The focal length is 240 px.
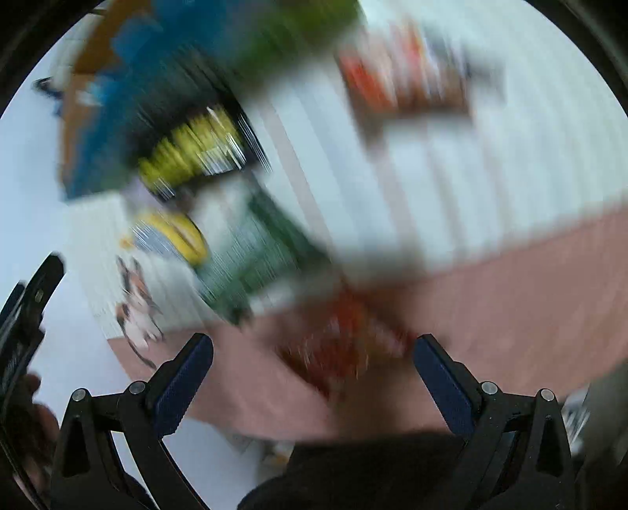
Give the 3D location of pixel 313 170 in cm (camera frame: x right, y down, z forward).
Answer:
(-0.2, -8.9, 20.7)

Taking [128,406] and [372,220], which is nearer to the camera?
[128,406]

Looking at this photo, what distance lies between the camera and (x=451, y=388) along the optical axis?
7.1 cm

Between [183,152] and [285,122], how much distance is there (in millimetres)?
100

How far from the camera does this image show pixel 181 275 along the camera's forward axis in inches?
11.89

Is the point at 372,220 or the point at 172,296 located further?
the point at 172,296

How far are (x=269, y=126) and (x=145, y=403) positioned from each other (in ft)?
0.751

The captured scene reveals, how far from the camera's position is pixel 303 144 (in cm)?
19.9

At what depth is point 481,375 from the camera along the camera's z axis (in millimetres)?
215

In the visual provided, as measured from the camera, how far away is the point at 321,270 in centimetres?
24.2

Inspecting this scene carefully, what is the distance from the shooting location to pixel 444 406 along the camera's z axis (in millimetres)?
75

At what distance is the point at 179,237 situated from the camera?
25.0 cm

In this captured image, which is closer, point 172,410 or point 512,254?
point 172,410

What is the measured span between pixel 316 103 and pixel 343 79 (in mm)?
34

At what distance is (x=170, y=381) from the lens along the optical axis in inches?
2.70

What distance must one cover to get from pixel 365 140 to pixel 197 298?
11.16 inches

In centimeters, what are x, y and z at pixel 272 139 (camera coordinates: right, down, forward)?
(-4.0, -12.2, 20.4)

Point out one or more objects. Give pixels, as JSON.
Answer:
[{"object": "red packet", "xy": [349, 341]}]
